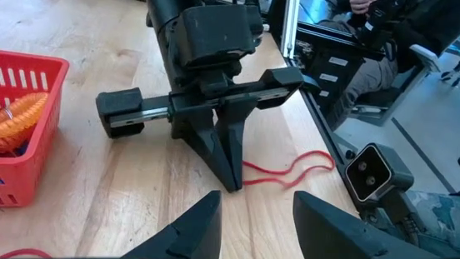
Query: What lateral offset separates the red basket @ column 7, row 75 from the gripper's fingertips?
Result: 185 mm to the left
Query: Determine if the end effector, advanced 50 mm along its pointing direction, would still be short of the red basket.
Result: yes
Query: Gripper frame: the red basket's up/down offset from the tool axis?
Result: 41 mm up
